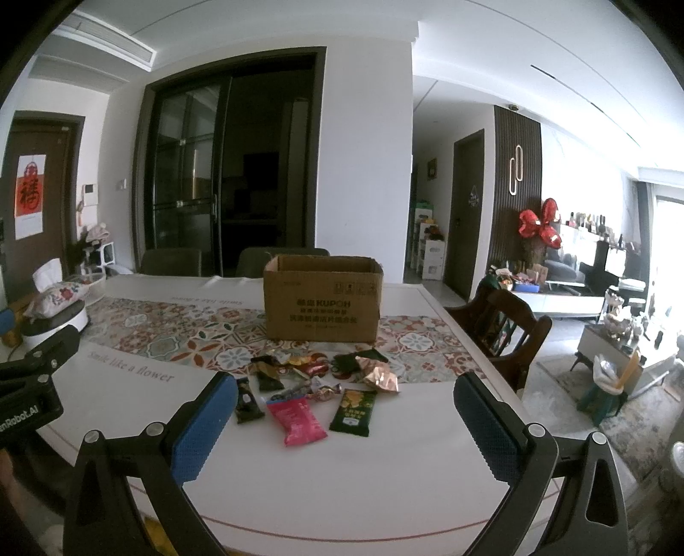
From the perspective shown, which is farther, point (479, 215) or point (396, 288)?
point (479, 215)

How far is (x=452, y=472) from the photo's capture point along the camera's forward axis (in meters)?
0.242

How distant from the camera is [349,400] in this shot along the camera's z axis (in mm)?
355

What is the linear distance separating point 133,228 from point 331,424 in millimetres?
2250

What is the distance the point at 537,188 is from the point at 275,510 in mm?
3244

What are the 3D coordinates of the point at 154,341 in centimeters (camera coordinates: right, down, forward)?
(-42.7, 10.5, 46.7)

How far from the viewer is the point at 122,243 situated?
1609 millimetres

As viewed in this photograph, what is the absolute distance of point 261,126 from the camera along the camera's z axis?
5.077ft

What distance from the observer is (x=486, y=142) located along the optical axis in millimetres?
2235

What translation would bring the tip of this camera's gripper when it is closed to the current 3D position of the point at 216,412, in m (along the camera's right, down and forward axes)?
(-0.050, 0.008, -0.045)

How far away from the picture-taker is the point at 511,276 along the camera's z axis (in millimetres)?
2170

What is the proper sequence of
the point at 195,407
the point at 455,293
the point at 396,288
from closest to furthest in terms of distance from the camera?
the point at 195,407 → the point at 396,288 → the point at 455,293

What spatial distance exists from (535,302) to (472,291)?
803 millimetres

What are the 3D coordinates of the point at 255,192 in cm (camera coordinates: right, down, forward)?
(-65.2, -72.8, 170.7)

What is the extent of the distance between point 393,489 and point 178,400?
327 mm

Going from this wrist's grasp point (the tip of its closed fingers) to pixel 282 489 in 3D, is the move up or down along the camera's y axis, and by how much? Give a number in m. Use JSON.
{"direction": "down", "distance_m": 0.171}

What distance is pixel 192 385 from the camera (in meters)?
0.362

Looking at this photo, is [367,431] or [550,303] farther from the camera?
[550,303]

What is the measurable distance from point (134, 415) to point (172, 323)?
335 millimetres

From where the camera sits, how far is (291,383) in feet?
1.316

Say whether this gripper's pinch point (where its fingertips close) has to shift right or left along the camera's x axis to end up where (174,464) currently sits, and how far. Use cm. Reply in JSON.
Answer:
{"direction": "left", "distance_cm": 5.1}

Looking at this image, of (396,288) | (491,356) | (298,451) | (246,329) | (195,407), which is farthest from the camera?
(396,288)

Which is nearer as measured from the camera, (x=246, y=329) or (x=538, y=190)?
(x=246, y=329)

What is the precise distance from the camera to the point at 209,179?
1.610m

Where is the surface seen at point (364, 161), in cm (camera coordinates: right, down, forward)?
(11.1, -83.0, 150.3)

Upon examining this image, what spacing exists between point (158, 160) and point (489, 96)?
120.41 inches

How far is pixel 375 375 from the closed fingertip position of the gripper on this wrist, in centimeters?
27.3
